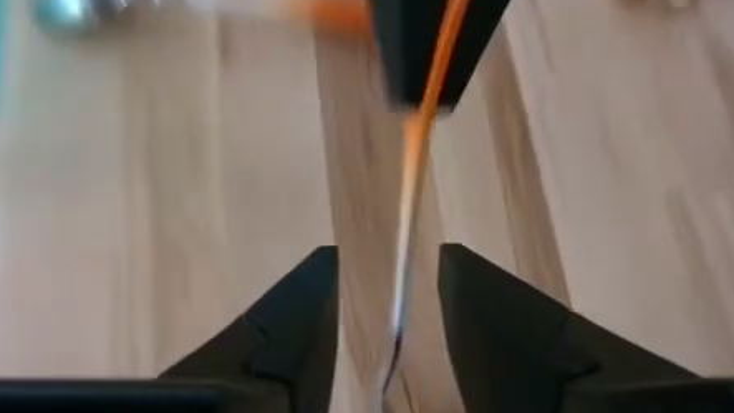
Prompt: What's the camera's distance to the spot at (690, 173) (metres)? Roughly is fine.
Response: 0.22 meters.

Prompt: Along the viewing direction, how far away is the spot at (289, 113) (metres)? Roughly is fine.
Response: 0.23 meters.

Prompt: Tell me how far into the scene the spot at (130, 226) sits, measured from the camera. Use metres. Roughly is fine.
Response: 0.21 meters.

Prompt: Compute the norm of the vector from the spot at (289, 113) to the spot at (146, 151). Use metres. Roughly is fine.
Response: 0.06 meters.

Prompt: What's the distance from my viewpoint to the spot at (9, 170) (metres)? Roughly is fine.
Response: 0.21 meters.

Prompt: Find the distance between the spot at (304, 174) and the camera. Use metres. Roughly is fine.
Response: 0.22 meters.

Prompt: From where this photo was taken, how far away is the spot at (173, 314) (metres)? Roughly is fine.
Response: 0.20 meters.

Prompt: how far is the spot at (130, 226) from the spot at (9, 170) in real life
Use metres. Roughly is fine.
Response: 0.06 meters.

